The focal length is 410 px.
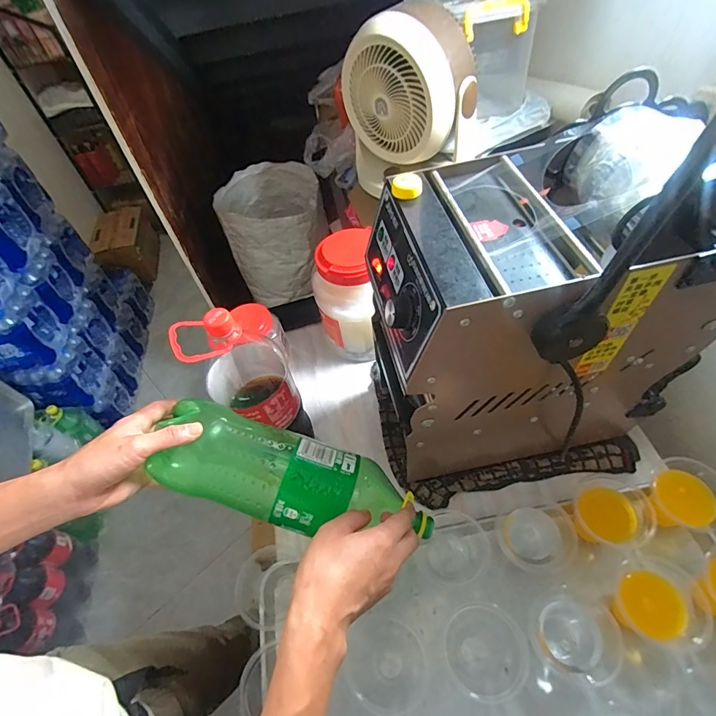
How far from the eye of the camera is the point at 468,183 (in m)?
0.436

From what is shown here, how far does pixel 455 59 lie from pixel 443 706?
2.877ft

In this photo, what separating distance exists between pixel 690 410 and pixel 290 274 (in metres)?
1.100

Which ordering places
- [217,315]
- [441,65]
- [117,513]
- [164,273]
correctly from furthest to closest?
[164,273], [117,513], [441,65], [217,315]

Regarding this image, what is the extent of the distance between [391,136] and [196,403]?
572 millimetres

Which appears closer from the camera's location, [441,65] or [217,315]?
[217,315]

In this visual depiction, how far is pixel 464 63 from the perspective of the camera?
64.5 cm

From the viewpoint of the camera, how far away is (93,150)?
80.64 inches

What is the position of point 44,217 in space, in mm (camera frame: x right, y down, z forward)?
(-1066, -477, 1393)

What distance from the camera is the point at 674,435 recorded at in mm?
681

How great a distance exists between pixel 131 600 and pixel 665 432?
1.549 metres

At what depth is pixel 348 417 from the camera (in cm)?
74.1

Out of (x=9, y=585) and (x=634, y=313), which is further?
(x=9, y=585)

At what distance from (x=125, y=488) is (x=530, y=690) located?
20.35 inches

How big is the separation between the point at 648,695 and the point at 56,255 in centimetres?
181.8

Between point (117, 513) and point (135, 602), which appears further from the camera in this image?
point (117, 513)

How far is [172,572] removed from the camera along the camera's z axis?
4.487ft

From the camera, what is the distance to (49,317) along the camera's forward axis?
1.334 m

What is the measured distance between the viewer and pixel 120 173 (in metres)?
2.173

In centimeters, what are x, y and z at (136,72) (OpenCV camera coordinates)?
(-57.2, -73.8, 106.7)

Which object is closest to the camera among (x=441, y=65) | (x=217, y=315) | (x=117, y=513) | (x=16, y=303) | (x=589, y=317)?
(x=589, y=317)

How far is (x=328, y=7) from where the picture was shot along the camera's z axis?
139.0cm

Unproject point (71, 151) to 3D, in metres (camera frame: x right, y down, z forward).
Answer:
(-1.429, -1.030, 2.051)
